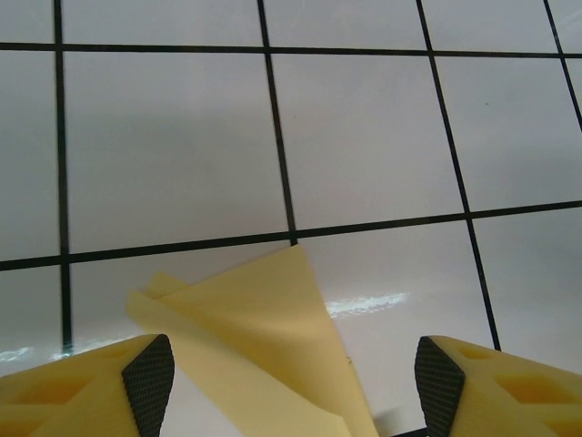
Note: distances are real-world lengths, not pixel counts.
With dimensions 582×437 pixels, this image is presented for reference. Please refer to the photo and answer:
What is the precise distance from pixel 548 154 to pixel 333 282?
161 millimetres

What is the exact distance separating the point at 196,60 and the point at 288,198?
0.084m

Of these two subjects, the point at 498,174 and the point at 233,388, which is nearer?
the point at 233,388

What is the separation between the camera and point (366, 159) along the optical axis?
0.190 meters

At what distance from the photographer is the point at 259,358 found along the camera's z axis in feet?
0.522

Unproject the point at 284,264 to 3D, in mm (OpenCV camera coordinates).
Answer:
(-2, 21, 170)

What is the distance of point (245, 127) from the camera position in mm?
179

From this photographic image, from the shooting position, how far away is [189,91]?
17.7 cm

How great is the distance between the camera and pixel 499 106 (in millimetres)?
217

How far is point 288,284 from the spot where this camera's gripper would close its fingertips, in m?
0.075

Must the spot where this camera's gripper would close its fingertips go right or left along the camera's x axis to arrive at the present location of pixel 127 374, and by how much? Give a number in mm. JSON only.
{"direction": "left", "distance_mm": 34}

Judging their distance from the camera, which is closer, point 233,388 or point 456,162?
point 233,388

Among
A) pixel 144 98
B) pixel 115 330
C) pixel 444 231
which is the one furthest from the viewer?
pixel 444 231

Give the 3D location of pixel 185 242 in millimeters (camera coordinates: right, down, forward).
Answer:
(-47, 10, 162)

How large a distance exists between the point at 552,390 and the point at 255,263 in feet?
0.395

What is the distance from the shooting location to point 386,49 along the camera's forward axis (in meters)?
0.208

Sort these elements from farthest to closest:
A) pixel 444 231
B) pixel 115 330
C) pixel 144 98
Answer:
pixel 444 231 > pixel 144 98 > pixel 115 330

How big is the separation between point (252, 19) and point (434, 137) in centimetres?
11.9

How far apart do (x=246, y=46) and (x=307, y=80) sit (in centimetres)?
3.6

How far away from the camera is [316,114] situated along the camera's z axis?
0.621 feet

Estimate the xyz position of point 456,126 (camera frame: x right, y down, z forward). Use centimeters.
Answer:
(9.7, -5.5, 20.7)

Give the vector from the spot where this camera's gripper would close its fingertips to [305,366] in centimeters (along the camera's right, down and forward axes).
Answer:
(0.6, 3.2, 6.8)

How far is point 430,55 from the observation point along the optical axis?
213 millimetres

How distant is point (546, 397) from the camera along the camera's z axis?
0.067m

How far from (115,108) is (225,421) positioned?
0.149 metres

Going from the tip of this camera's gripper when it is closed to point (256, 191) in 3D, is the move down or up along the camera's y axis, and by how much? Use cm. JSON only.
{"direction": "up", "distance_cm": 4.8}

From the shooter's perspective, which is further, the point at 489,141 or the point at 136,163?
the point at 489,141
